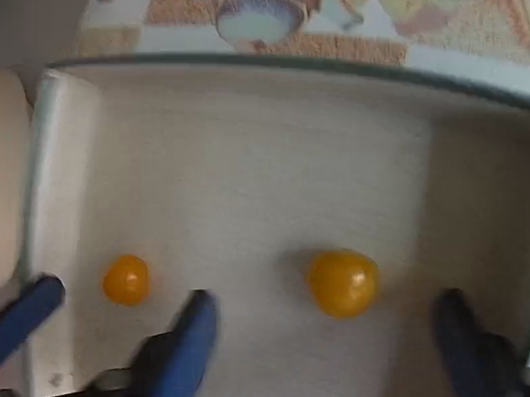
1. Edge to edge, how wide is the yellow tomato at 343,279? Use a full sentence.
The yellow tomato at 343,279 is roughly 0.022 m across.
